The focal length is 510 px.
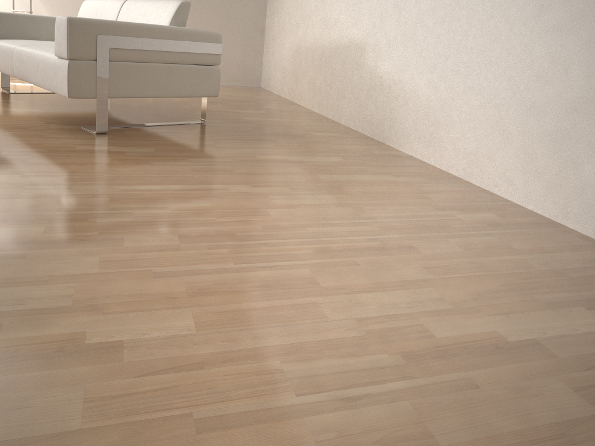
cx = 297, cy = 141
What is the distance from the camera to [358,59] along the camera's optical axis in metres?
3.45

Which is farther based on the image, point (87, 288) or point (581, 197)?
point (581, 197)

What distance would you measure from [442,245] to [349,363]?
0.70m

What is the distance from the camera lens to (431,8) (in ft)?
8.68

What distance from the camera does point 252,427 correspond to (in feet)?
2.45

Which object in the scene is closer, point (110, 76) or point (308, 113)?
point (110, 76)

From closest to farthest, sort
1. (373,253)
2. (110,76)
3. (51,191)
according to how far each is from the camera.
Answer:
(373,253)
(51,191)
(110,76)

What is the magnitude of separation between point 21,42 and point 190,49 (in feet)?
4.15

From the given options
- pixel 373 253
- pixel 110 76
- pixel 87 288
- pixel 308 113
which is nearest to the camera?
pixel 87 288

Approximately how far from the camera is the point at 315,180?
211cm

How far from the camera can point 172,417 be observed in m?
0.75

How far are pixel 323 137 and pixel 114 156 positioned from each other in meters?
1.30

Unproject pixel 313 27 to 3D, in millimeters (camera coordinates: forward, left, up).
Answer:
(4301, -135, 965)

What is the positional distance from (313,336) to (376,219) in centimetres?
75

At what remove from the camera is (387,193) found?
6.64 feet

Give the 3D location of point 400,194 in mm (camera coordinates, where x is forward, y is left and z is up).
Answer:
(2026, -411, -210)

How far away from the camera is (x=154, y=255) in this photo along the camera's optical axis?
1.28 metres

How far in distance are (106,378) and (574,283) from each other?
45.6 inches

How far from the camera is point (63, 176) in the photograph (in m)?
1.86

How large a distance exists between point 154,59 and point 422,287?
79.4 inches

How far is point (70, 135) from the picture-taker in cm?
255

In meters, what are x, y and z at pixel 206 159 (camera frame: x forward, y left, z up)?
(2.29, 0.41, -0.08)

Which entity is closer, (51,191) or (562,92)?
(51,191)
